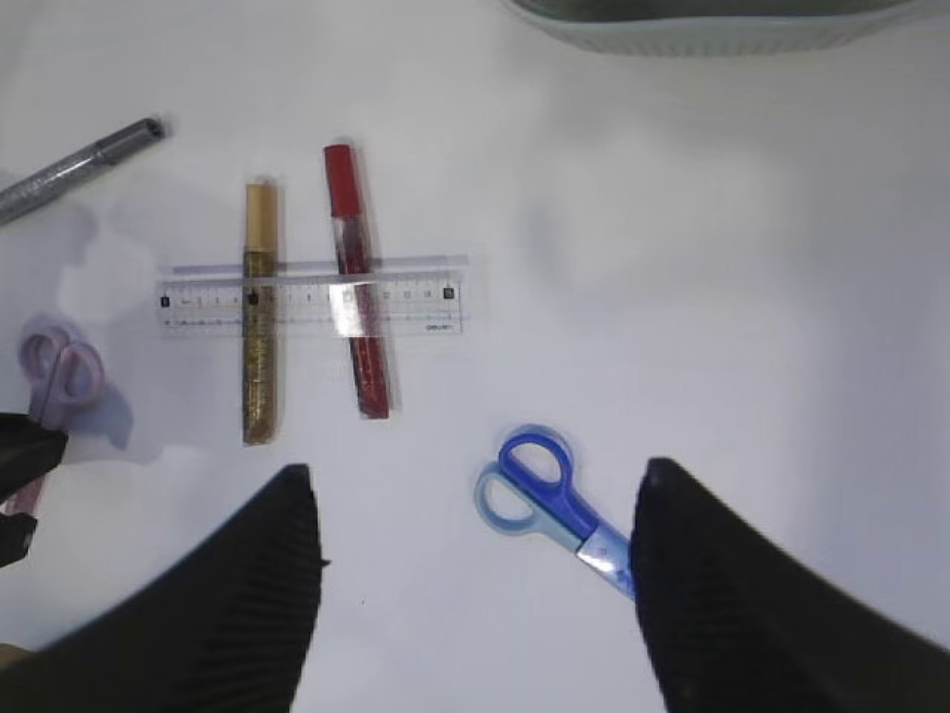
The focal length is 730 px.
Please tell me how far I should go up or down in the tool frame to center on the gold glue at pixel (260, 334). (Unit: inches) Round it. 3 in down
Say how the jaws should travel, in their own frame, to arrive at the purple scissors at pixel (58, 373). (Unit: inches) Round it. 9 in left / 5 in down / 11 in forward
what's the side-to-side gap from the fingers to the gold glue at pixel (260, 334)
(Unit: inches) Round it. 4 in left
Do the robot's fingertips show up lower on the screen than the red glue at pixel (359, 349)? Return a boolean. true
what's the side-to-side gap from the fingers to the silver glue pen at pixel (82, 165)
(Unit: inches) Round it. 8 in left
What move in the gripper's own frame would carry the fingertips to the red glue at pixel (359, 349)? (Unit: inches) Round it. 2 in left / 3 in down / 8 in forward
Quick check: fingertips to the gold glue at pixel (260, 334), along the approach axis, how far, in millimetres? 232 mm
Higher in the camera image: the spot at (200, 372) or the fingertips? the spot at (200, 372)
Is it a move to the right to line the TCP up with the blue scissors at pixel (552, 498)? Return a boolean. true
